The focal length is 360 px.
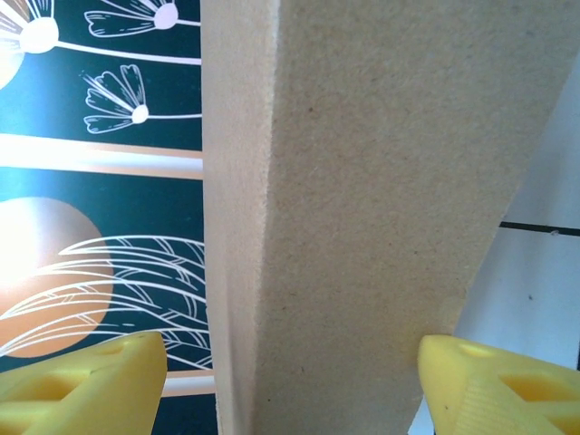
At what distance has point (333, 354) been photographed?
0.296 ft

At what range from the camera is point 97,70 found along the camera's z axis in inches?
19.99

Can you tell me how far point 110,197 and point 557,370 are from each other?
1.829 feet

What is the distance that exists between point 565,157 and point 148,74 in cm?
51.9

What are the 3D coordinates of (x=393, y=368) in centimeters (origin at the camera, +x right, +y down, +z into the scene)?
(2.9, 4.1, 9.8)

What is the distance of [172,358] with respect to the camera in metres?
0.567

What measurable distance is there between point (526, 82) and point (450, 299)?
0.051m

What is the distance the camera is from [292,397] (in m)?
0.096

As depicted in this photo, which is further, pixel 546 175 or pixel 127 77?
pixel 127 77

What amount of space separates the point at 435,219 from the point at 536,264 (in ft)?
0.581

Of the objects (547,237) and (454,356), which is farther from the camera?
(547,237)

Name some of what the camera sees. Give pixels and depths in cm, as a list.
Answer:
- folded cardboard panel (362,200): 6.9 cm

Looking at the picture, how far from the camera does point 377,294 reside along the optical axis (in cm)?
8.3

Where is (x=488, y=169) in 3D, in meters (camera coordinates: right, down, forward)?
(0.040, -0.010, 0.072)

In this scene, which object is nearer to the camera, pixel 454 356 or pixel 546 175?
pixel 454 356

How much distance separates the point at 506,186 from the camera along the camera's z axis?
0.243 ft

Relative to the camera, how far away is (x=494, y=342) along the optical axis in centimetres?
23.5

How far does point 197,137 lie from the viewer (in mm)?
549
